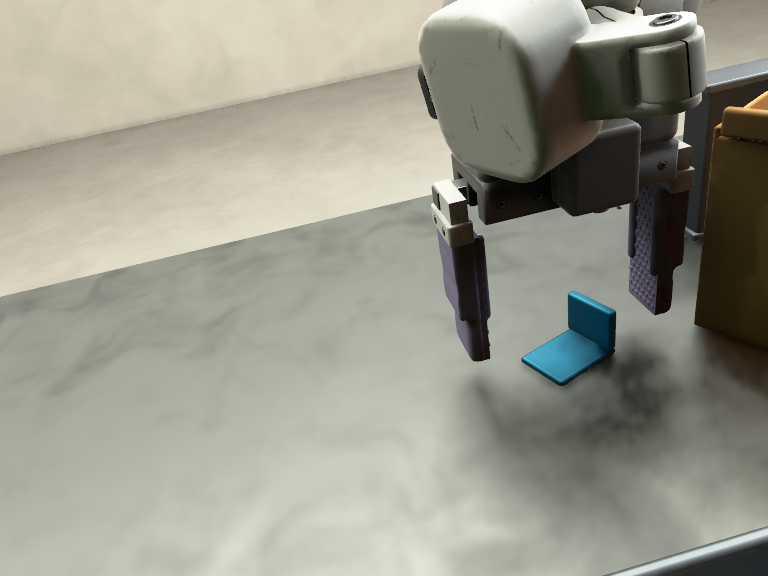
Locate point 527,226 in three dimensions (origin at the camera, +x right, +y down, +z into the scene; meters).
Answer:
(0.114, -0.049, 0.516)

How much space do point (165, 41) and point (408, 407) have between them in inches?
170.05

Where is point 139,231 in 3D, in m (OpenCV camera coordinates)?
(-1.045, -0.241, 2.776)

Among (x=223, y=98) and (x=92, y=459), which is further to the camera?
(x=223, y=98)

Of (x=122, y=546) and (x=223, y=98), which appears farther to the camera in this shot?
(x=223, y=98)

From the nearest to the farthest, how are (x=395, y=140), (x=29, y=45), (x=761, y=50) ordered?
(x=395, y=140), (x=761, y=50), (x=29, y=45)

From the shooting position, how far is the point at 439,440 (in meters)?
0.335

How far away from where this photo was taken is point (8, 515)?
33.9cm

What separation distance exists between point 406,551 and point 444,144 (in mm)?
2920

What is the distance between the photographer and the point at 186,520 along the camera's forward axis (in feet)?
1.039

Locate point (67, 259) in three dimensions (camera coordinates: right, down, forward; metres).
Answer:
(-1.290, -0.116, 2.648)

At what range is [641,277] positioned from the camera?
0.362 m

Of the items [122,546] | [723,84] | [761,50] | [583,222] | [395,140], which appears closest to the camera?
[122,546]

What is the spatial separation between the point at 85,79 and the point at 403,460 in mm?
4474

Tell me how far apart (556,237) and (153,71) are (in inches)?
167.20

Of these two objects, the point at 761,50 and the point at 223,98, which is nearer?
the point at 761,50

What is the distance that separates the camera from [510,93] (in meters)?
0.221

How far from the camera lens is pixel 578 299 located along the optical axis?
37.0 cm

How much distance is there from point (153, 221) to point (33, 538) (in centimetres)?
269.1

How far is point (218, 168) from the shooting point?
331.3cm

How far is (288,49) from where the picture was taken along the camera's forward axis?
4282mm

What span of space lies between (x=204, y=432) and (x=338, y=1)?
4.298m

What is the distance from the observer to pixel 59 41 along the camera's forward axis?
3990mm
